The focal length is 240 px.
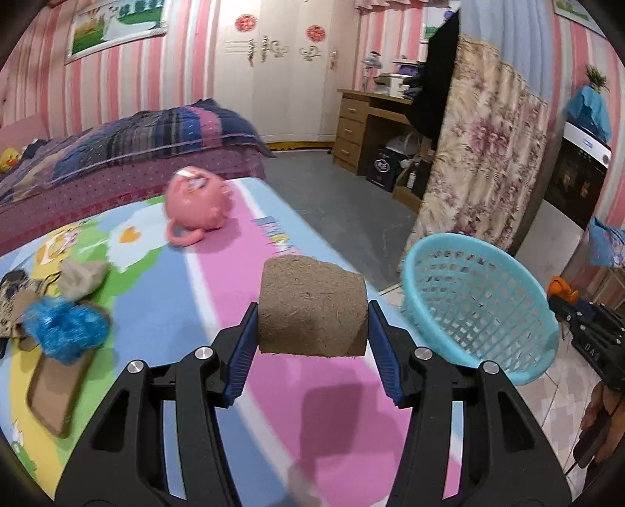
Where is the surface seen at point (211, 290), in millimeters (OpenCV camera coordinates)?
(-97, 41, 217)

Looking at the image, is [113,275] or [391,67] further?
[391,67]

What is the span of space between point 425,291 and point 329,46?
107.16 inches

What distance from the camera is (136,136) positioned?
722 mm

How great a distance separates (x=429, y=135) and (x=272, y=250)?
127.4cm

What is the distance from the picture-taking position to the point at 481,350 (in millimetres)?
327

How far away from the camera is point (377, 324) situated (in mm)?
99

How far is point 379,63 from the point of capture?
1.585m

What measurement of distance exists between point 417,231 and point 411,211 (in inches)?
34.37

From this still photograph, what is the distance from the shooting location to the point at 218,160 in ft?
2.975

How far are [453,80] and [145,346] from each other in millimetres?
848

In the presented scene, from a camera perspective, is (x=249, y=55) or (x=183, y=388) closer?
(x=183, y=388)

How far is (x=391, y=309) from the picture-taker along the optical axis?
22.8 centimetres

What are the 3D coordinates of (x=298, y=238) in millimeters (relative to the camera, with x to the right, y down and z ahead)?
(-17, -12, 299)

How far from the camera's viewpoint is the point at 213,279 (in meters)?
0.229

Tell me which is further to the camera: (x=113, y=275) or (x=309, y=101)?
(x=309, y=101)

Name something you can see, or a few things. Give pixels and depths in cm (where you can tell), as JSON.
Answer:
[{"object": "brown card", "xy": [54, 390]}, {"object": "blue basket", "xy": [476, 304], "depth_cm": 34.7}, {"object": "pink cup", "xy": [195, 199], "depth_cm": 25.3}, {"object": "colourful table", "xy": [203, 296], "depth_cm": 21.1}, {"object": "blue crumpled wad", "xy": [63, 327]}, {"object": "grey scrap", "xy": [81, 277]}]

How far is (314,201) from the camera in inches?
59.58
